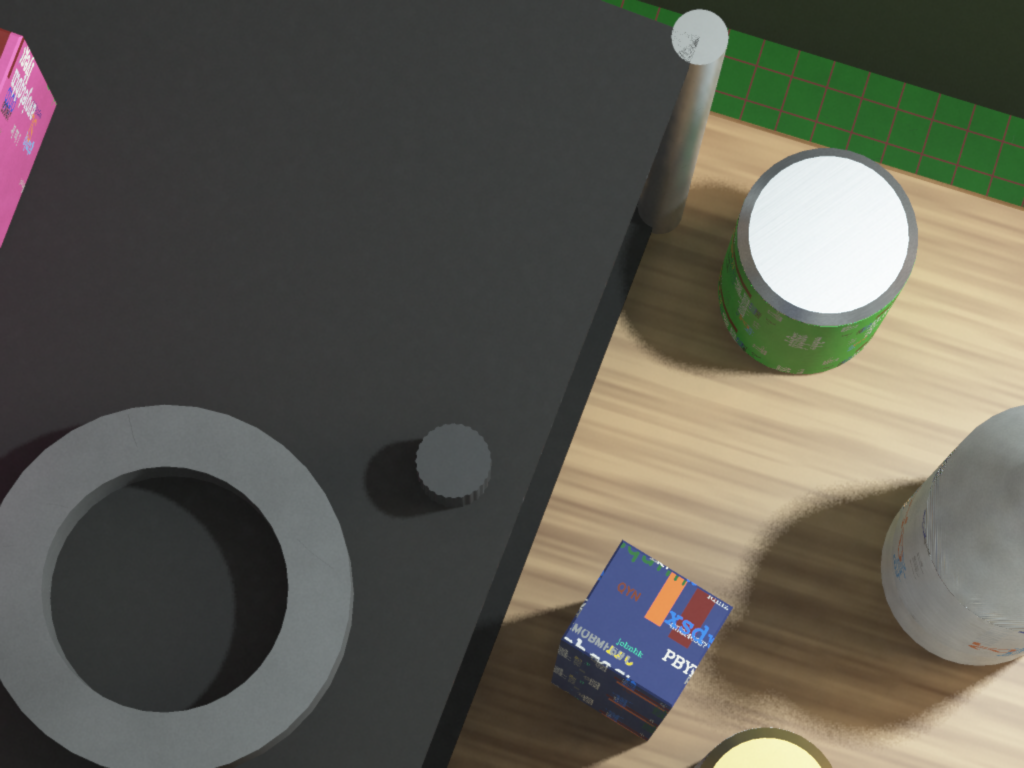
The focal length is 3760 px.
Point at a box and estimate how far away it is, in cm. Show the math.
Pixel: (637, 640)
Edges: (581, 608), (691, 675)
Apparent size = sqrt((691 - 581)^2 + (675 - 608)^2) = 129 px
True size: about 4.3 cm
Distance from the camera = focal length * true size / apparent size = 3760 * 4.3 / 129 = 125.3 cm
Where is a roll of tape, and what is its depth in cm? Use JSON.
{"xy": [118, 465], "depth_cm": 116.3}
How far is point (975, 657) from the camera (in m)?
1.431
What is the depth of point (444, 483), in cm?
116.2
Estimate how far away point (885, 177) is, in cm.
137.0
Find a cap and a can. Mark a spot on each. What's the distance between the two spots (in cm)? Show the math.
Cap: at (453, 465), depth: about 116.3 cm
Can: at (816, 260), depth: about 136.4 cm
Gap across the image: about 14.6 cm
Depth gap = 136.4 - 116.3 = 20.1 cm
Straight-line distance = sqrt(gap across the image^2 + depth gap^2) = sqrt(14.6^2 + 20.1^2) = 24.8 cm
